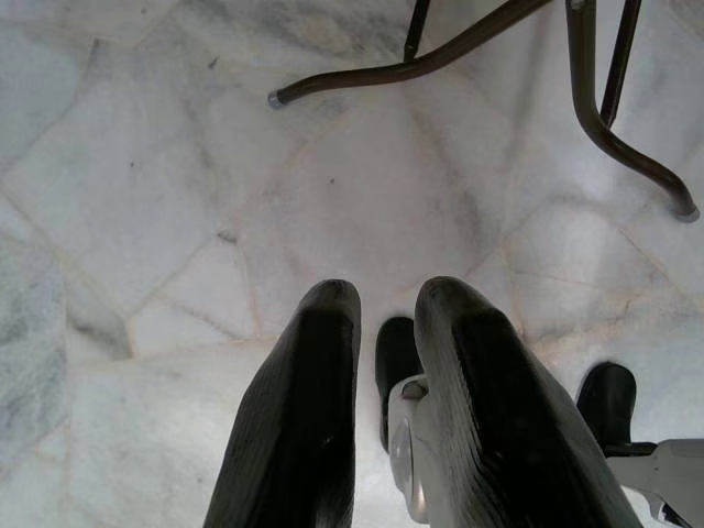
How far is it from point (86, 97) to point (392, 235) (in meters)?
0.542

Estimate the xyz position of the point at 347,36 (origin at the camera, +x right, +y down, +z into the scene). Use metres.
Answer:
(-0.013, -0.357, 0.700)

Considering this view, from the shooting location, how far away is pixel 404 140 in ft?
2.240

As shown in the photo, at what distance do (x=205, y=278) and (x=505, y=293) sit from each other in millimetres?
452

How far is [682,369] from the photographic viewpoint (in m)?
0.650

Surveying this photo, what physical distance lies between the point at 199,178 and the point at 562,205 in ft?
1.824

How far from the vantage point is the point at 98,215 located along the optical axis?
697 millimetres

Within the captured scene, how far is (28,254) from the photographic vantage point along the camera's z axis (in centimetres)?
69.9

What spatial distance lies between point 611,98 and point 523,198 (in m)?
0.176

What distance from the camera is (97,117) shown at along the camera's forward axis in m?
0.711

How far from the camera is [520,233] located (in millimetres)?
668

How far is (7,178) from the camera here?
2.333ft

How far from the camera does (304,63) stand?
0.700m

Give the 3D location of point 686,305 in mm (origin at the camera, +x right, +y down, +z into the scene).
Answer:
(490, 61, 655)

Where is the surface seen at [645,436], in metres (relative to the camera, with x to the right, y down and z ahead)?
(0.422, 0.251, 0.647)

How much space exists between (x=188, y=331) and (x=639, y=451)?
0.613 meters

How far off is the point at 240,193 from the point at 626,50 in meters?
0.552

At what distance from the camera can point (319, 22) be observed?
704 mm
